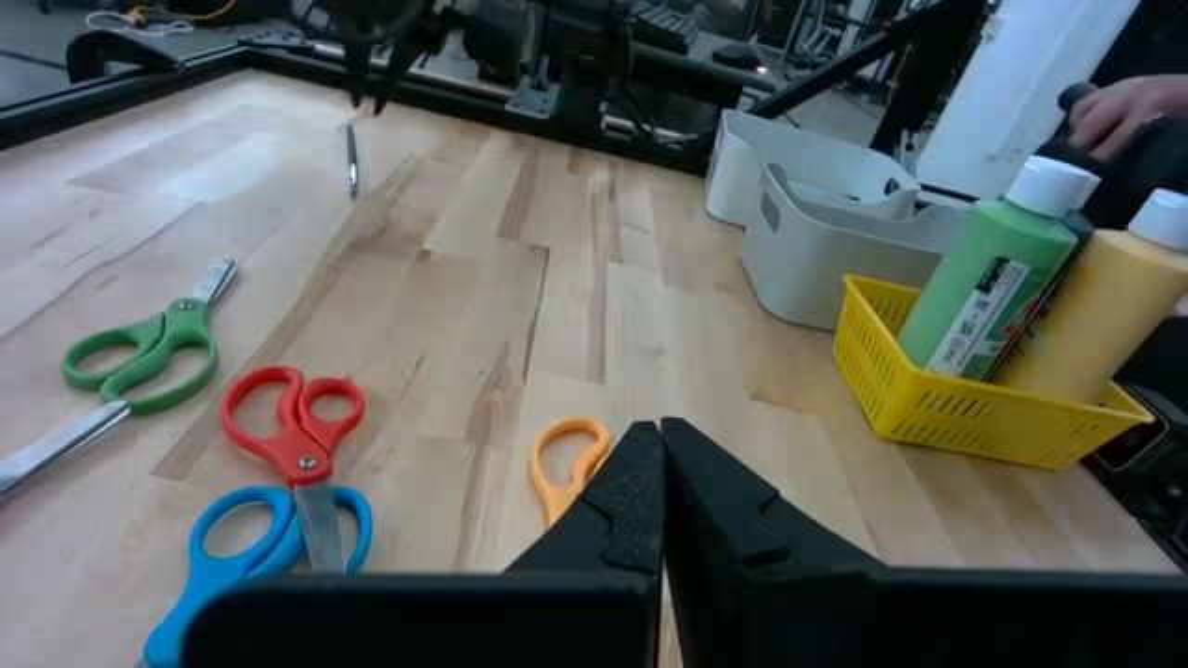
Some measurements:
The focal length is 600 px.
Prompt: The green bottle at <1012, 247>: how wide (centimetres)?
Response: I'd estimate 4.8 cm.

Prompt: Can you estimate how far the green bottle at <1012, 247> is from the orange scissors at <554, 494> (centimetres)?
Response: Around 24.7 cm, point to point.

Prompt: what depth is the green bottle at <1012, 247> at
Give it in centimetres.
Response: Estimated at 28.8 cm.

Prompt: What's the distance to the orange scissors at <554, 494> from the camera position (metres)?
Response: I'd estimate 0.252 m.

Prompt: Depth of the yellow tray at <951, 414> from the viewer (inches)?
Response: I'd estimate 13.0 in.

